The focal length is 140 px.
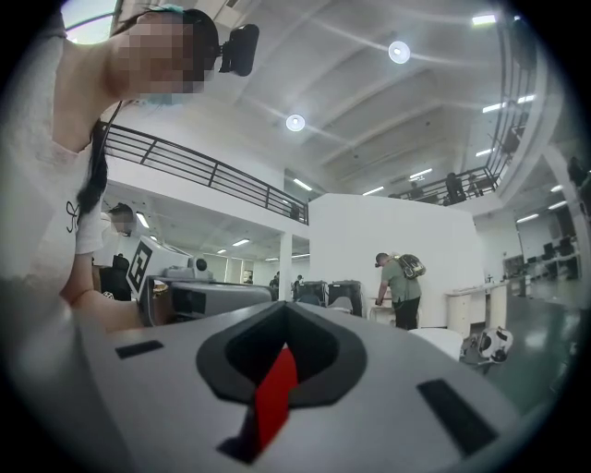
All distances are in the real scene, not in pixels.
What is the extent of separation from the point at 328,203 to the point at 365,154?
3.165m

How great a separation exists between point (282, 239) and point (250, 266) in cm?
418.2

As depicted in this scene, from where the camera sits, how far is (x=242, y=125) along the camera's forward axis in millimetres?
3883

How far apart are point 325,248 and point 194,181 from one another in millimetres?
3523

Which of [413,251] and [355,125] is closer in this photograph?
[413,251]

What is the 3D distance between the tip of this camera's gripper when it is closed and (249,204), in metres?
3.399

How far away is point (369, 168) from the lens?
5.376 metres

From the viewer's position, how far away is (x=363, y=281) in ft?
8.909

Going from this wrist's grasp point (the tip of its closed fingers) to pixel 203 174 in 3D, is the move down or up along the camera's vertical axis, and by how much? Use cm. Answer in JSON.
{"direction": "up", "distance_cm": 145.4}

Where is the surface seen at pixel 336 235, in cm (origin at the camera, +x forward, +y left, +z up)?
(352.4, -112.7, 0.4)

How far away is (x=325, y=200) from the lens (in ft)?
13.298

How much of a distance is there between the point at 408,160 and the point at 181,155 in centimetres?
782.8

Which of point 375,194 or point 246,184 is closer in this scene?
point 246,184

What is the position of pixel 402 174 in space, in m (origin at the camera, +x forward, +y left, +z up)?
(5.211, -5.060, 2.838)

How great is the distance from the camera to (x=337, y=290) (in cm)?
238.1

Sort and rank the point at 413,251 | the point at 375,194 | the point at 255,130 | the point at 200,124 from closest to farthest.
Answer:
1. the point at 413,251
2. the point at 200,124
3. the point at 255,130
4. the point at 375,194

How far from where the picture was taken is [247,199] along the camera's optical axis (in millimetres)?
3520

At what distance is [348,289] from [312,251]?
1864mm

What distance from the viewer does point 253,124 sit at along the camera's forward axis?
393.3 cm

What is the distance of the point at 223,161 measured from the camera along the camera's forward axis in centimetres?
320.5

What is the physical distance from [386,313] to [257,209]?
3.578m

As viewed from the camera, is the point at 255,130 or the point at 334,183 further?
the point at 334,183

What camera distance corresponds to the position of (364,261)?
110.67 inches

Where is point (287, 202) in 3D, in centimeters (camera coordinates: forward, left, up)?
(452.6, 17.8, 107.1)

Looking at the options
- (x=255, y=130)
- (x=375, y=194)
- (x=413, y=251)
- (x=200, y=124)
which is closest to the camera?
(x=413, y=251)

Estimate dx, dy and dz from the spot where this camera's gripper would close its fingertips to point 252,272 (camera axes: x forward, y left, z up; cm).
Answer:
(708.4, 215.9, -191.8)

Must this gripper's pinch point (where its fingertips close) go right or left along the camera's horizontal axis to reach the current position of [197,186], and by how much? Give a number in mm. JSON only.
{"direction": "left", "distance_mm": 1979}
